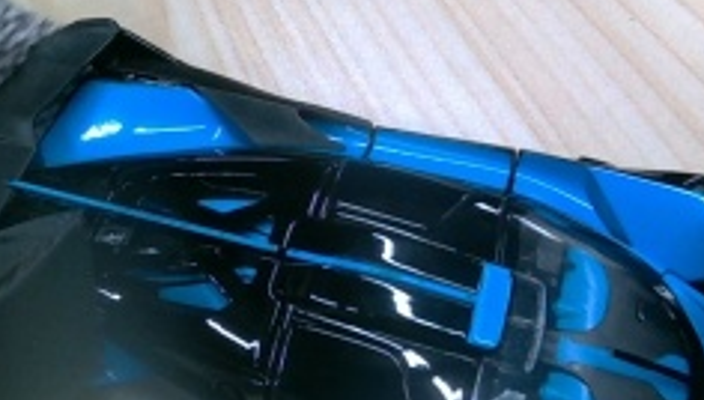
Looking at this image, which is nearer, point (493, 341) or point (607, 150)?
point (493, 341)

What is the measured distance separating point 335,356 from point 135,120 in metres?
0.055

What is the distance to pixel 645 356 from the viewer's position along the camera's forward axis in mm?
90

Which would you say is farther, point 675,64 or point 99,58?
point 675,64

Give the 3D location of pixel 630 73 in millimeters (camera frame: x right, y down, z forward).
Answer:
(61, -28, 142)

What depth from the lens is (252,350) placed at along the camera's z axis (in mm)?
88

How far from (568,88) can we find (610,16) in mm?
24

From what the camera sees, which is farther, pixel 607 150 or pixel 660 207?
pixel 607 150

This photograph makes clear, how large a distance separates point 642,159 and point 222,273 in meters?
0.089

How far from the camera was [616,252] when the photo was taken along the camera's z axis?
0.097 m

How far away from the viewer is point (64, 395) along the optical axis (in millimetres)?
76

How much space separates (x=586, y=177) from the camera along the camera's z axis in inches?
4.04

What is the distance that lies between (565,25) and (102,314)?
0.118m

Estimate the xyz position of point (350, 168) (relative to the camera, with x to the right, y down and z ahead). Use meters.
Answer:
(0.000, -0.005, 0.100)

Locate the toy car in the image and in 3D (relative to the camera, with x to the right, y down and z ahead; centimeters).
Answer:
(380, 332), at (0.4, 1.8, 8.6)

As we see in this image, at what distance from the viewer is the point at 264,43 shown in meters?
0.154

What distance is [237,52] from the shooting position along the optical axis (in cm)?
15.4

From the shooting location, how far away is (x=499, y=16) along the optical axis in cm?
15.3
